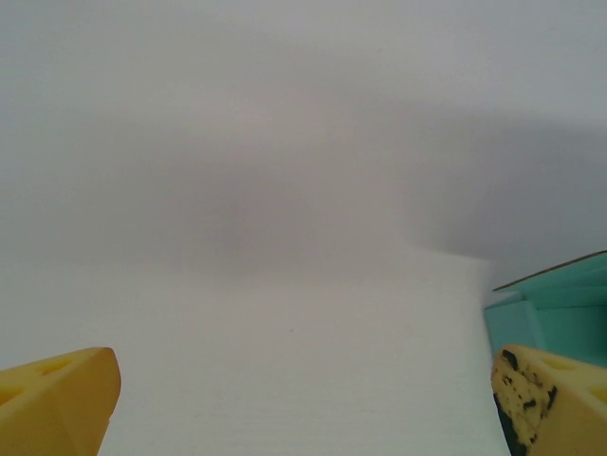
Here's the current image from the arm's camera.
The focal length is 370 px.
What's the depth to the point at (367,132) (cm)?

About 29.7 cm

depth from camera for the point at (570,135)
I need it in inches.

About 13.1 in

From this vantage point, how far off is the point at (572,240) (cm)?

About 29.5 cm

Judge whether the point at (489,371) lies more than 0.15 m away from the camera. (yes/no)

Yes

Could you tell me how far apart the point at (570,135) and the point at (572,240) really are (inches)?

About 4.1 in

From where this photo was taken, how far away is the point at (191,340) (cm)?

About 22.7 cm

